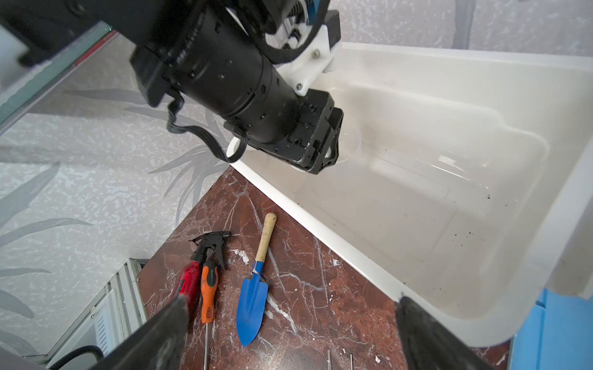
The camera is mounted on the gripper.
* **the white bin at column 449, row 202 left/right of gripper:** Right
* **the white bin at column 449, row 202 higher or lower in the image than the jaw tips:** Higher
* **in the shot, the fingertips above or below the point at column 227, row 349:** Above
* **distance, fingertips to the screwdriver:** 0.365 m
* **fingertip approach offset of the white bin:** 0.203 m
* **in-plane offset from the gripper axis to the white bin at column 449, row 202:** Right by 0.243 m, down by 0.072 m
